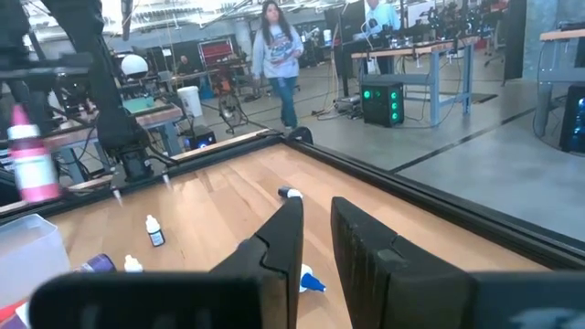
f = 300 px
would 0.4 m of forward travel leave the gripper short of the bottle seen at 153,227
no
What lateral correction lines the TCP up with the bottle seen at 153,227? Tell me briefly.
My estimate is 0.219 m to the left.
